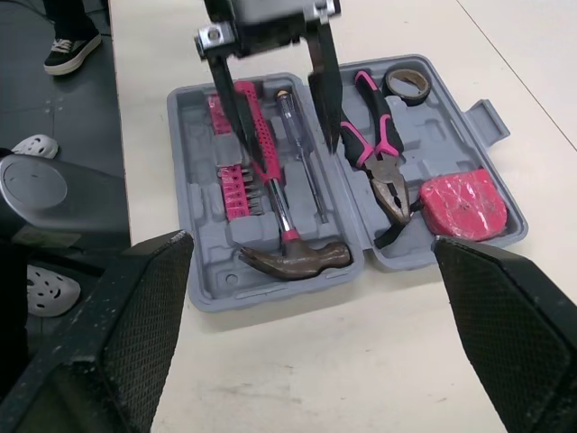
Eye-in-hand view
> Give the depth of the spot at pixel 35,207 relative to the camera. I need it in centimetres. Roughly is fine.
Maybe 33 cm.
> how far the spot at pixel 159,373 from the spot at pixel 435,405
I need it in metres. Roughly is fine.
Around 0.21 m, point to point.
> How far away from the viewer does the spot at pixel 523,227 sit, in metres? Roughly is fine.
That's 0.26 m.
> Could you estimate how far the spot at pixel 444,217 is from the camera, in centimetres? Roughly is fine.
About 26 cm from the camera.
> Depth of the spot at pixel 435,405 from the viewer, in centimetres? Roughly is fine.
The spot at pixel 435,405 sits about 22 cm away.
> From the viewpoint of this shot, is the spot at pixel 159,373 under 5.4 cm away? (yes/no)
no
